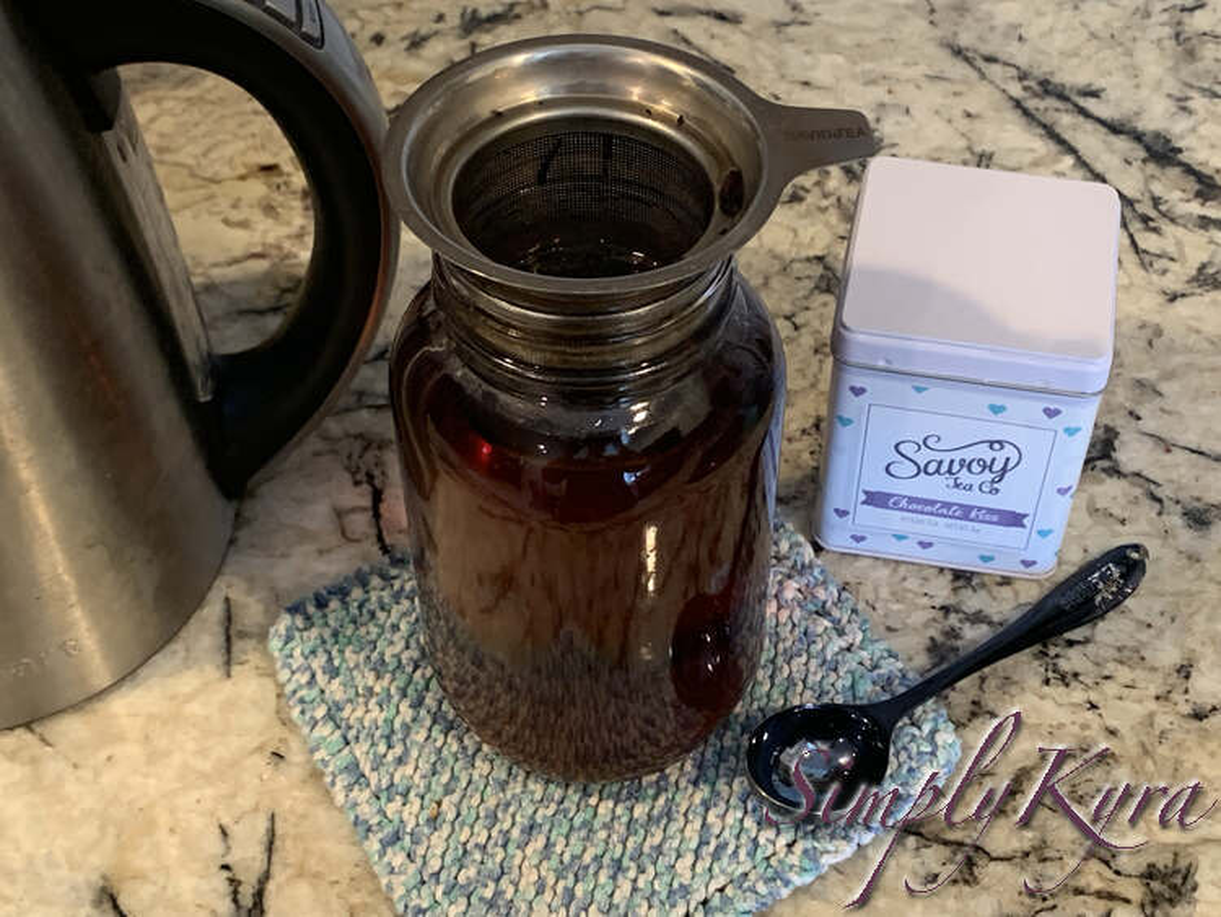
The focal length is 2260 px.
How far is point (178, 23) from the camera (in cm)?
58.4
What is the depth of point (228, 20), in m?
0.58
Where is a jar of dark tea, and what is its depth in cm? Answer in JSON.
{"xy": [588, 394], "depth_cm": 56.4}
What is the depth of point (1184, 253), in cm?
79.1
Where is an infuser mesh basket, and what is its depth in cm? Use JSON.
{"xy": [583, 201], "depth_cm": 59.1}
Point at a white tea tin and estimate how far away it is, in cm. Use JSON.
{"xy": [967, 364], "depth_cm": 63.8}
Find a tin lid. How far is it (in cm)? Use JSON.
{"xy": [982, 277], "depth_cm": 66.1}
